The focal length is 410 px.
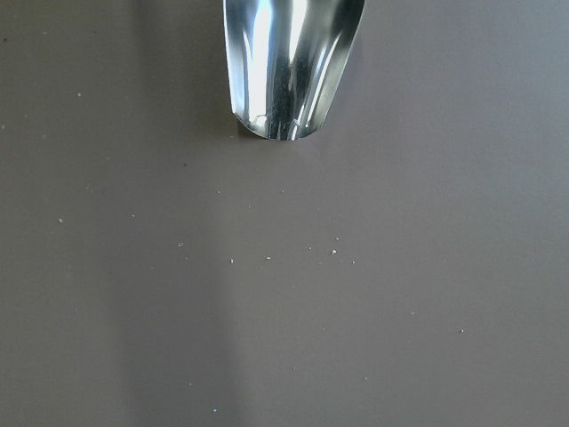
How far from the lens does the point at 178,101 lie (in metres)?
0.319

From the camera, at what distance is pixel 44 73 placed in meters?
0.317

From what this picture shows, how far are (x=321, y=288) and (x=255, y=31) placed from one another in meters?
0.198

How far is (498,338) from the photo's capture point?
331 millimetres

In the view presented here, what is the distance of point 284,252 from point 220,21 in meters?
0.185

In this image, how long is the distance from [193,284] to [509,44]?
1.017ft

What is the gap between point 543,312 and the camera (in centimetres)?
33.0

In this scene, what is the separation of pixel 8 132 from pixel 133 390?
0.226 meters

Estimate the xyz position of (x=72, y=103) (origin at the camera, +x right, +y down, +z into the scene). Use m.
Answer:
(-0.165, -0.084, 0.318)

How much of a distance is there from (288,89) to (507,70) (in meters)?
0.172

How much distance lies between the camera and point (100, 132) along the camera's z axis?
319 mm

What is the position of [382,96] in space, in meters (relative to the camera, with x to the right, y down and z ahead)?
(0.075, -0.090, 0.319)

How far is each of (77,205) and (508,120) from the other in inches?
13.55

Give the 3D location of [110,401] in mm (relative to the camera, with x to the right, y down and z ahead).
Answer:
(-141, 153, 332)

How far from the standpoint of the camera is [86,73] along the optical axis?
317 mm

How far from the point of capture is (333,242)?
0.326 meters

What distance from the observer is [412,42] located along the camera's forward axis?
0.317 metres

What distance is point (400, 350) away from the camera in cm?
33.1
